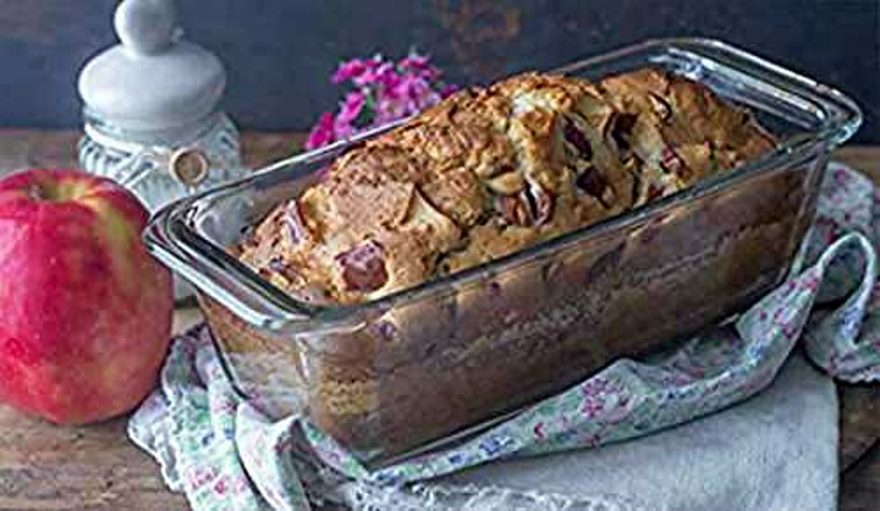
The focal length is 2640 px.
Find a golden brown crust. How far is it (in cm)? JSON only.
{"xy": [498, 180], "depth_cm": 83.6}
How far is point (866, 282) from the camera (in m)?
0.891
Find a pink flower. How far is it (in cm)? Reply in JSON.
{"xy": [379, 96], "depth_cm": 104.5}
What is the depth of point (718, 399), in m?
0.854
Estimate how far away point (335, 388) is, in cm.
80.2
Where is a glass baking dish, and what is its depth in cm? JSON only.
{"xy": [525, 293], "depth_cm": 81.6}
